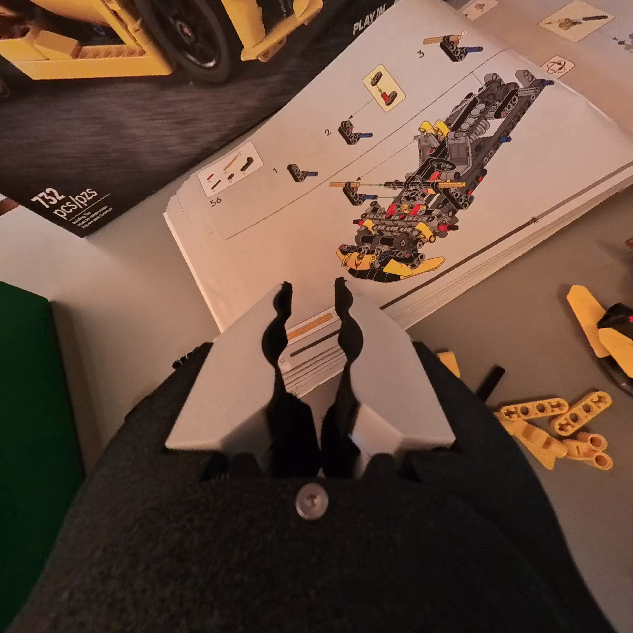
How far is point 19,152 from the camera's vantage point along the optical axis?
0.552 feet

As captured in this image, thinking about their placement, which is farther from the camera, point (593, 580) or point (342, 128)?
point (342, 128)

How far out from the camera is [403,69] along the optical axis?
187 millimetres

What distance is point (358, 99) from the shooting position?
197mm

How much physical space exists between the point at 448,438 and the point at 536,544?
22mm

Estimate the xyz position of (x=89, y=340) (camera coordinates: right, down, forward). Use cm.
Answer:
(-17.6, 1.9, 20.6)

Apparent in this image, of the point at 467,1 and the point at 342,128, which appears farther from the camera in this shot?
the point at 467,1

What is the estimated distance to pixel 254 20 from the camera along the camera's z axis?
0.572ft

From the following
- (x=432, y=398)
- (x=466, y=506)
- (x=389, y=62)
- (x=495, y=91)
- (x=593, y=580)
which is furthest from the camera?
(x=389, y=62)

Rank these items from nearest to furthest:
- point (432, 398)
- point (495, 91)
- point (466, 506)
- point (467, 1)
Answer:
point (466, 506) → point (432, 398) → point (495, 91) → point (467, 1)

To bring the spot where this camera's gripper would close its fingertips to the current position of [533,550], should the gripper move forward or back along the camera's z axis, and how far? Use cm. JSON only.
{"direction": "back", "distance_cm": 10.6}

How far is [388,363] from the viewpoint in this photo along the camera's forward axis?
0.09 meters

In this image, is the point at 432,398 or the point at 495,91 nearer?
the point at 432,398

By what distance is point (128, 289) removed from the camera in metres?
0.21

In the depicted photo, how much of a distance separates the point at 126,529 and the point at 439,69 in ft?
0.89

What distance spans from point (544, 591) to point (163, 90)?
10.88 inches

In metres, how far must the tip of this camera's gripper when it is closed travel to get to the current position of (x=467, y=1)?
0.28

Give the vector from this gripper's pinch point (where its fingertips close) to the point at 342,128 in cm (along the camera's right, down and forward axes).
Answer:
(1.9, -12.7, 4.7)

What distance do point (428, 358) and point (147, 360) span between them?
0.19 m

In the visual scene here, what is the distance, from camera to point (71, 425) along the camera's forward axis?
0.610 feet

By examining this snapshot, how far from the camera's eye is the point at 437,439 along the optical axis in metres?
0.06

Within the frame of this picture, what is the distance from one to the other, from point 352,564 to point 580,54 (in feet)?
1.04

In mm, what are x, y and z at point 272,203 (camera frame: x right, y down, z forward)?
(-34, -87, 204)

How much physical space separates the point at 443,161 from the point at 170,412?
0.676 feet

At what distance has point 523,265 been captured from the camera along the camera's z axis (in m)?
0.16

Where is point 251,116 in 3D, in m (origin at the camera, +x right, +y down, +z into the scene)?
(-0.055, -0.166, 0.221)

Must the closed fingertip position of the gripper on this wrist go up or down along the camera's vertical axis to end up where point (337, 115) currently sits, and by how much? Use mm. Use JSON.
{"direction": "up", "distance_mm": 138}
